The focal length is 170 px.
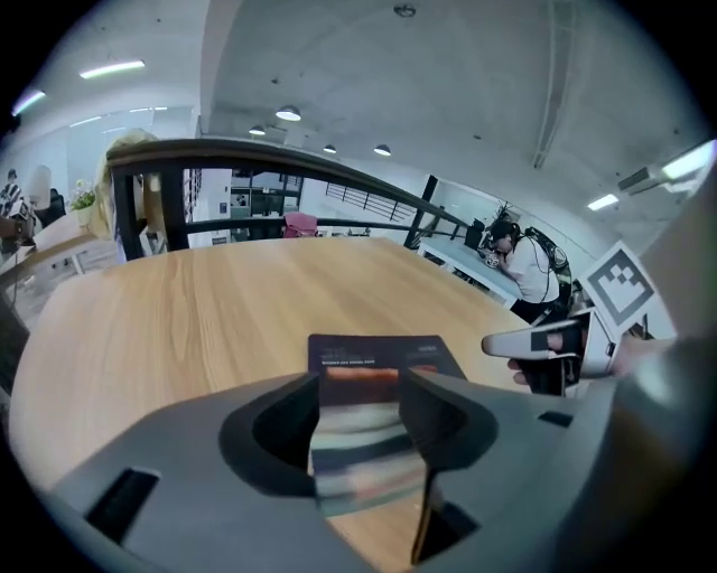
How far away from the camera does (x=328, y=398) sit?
0.531 ft

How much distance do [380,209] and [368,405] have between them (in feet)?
22.138

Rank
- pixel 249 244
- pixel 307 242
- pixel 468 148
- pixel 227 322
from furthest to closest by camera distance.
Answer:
pixel 468 148 → pixel 307 242 → pixel 249 244 → pixel 227 322

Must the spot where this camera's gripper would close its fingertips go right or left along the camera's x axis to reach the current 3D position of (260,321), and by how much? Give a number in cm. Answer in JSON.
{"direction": "left", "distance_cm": 14.7}

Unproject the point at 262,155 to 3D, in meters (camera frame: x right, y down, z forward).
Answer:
(-0.275, -0.385, 0.374)

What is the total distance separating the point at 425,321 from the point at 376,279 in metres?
0.162

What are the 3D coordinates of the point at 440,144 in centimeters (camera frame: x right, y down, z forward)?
(241.0, -417.8, 374.9)

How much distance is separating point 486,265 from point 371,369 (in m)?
1.459

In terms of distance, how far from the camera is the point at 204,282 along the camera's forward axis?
0.240 meters

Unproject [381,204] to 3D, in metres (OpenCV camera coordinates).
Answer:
(0.886, -3.177, 5.974)

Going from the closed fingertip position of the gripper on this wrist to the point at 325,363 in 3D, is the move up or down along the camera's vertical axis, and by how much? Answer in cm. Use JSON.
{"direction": "down", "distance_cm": 4.1}

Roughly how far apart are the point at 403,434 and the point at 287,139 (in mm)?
7427

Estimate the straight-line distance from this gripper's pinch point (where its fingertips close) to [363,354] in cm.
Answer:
12.2

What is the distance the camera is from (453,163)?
386.1cm

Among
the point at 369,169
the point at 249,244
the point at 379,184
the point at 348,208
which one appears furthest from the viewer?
the point at 348,208

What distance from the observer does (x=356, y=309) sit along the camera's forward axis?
30.5 cm

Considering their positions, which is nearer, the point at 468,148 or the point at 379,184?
the point at 379,184

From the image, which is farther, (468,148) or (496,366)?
(468,148)

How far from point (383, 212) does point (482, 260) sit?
5.450 metres

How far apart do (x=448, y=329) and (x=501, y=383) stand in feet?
0.491

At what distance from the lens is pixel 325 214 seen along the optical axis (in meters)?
6.940

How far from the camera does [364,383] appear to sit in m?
0.188

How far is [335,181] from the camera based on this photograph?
60.6cm

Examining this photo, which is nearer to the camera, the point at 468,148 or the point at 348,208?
the point at 468,148

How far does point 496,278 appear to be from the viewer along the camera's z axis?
101.2cm

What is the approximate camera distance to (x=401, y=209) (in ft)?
18.331

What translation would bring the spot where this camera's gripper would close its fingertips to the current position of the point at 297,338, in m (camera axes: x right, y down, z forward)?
(-0.090, 0.016, 0.107)
